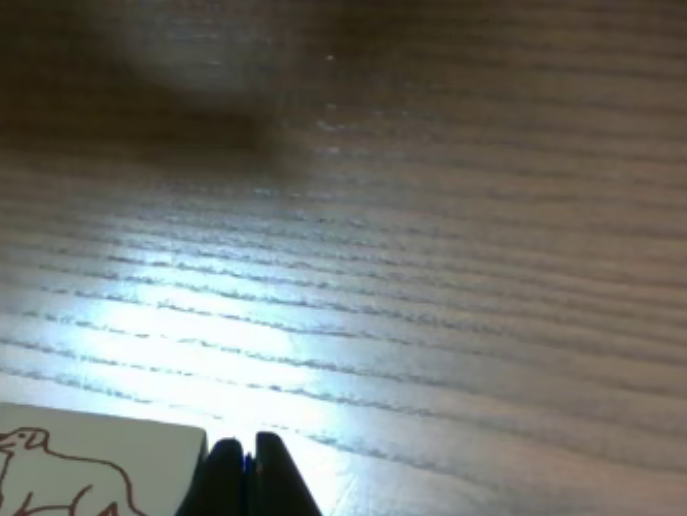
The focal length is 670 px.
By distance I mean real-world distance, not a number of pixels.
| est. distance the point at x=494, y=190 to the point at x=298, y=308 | 2.0 inches |
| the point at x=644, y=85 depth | 5.7 inches |
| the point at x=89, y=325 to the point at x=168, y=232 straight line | 1.3 inches |
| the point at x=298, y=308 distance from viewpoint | 6.3 inches |
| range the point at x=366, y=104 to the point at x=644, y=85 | 2.2 inches |
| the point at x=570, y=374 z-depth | 6.6 inches |
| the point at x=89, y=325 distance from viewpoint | 6.3 inches |
